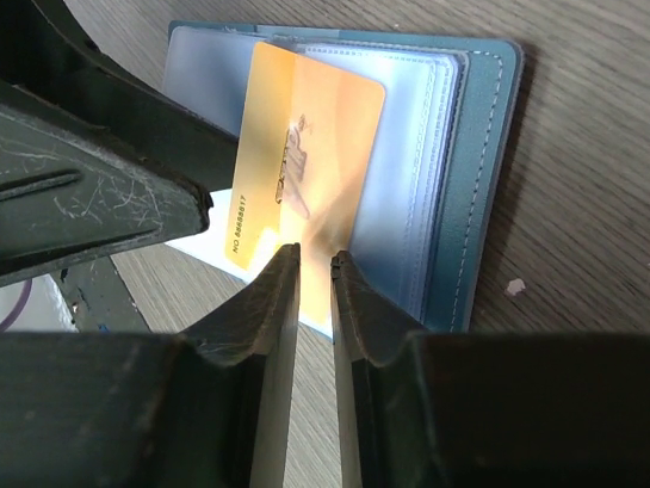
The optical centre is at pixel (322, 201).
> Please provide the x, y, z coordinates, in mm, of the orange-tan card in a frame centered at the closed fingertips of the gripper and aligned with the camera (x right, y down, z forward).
[-1, -45, -4]
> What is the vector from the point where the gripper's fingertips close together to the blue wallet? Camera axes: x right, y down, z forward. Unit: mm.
[34, -46, -36]
